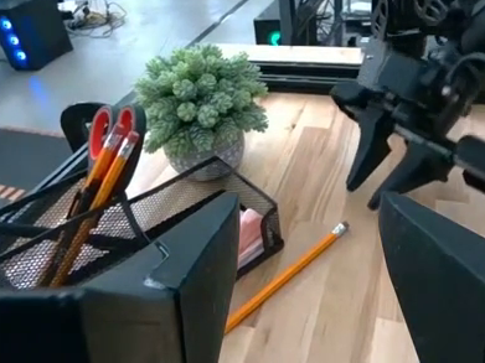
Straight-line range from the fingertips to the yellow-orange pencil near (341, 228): 28.6 cm.
